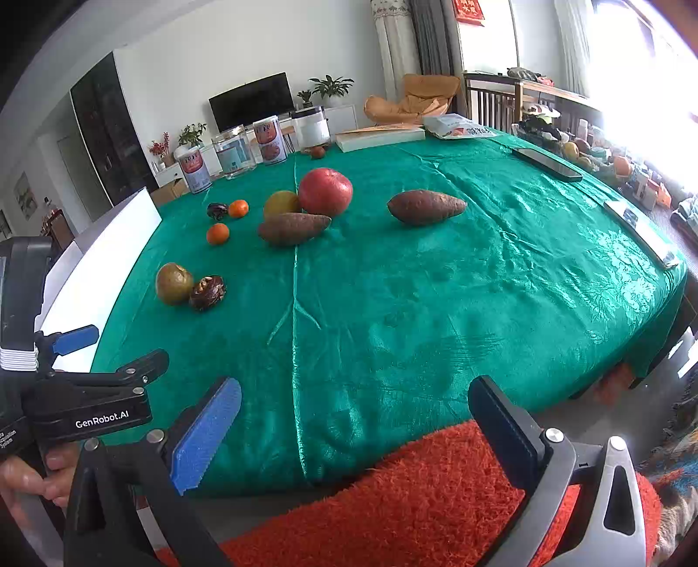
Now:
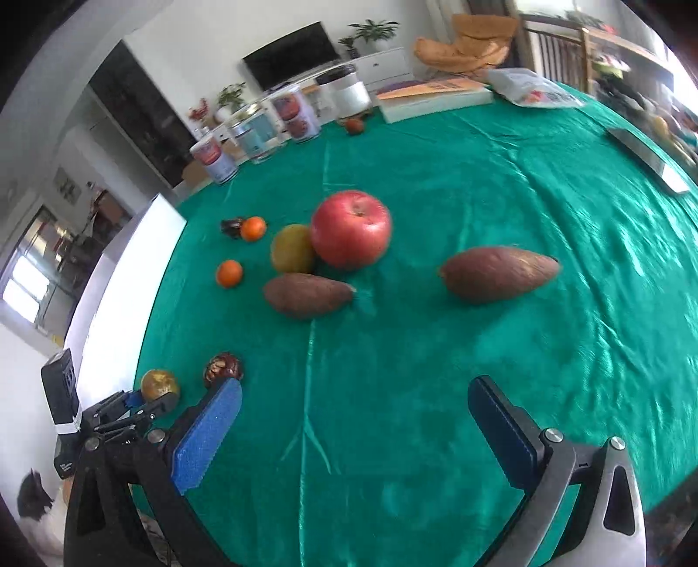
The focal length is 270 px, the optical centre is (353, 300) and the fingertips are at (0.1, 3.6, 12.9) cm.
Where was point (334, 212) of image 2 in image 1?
[316, 176]
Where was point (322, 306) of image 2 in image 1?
[308, 228]
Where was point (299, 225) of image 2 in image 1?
[287, 191]
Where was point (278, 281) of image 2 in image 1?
[273, 218]
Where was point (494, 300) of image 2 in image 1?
[426, 224]
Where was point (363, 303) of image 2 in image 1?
[334, 235]
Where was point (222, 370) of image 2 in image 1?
[207, 287]
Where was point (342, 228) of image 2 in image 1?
[322, 184]
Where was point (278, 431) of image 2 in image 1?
[270, 314]
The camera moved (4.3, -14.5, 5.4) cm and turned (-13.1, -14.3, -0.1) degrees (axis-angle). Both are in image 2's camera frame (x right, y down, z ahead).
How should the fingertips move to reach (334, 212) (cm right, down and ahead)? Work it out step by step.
In image 1: (316, 176)
Lens distortion: too large to triangulate
Depth ~ 20.1 cm
Right of the camera ~ -1.5 cm
Down from the camera ~ -6.8 cm
Offset = (right, down, depth) - fingertips = (-1.5, -6.8, 20.1) - (0.1, 3.6, 12.9) = (-1.6, -10.4, 7.2) cm
Between the fingers? no
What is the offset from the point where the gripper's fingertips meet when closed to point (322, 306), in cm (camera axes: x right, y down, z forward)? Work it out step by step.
In image 1: (308, 228)
Lens distortion: small
Corrected for the turn = (308, 228) rotated by (13.1, 14.3, 0.1) degrees = (375, 157)
Shift in y = 157 - 306 = -149 px
Pixels from centre = 157 - 300 = -143 px
Depth = (focal length * move down - pixels from centre * move ahead) / shift = (270 * (-14.5) - (-143) * 5.4) / (-149) = (-3915 - (-772.2)) / (-149) = -3142.8 / (-149) = 21.1 cm
Right of the camera = (x - centre x) * depth / focal length = (322 - 353) * 21.1 / 270 = -2.4 cm
Down from the camera = (y - centre y) * depth / focal length = (306 - 300) * 21.1 / 270 = 0.5 cm
Offset = (right, down, depth) - fingertips = (-2.4, 0.5, 21.1) - (0.1, 3.6, 12.9) = (-2.5, -3.1, 8.2) cm
Between the fingers? no
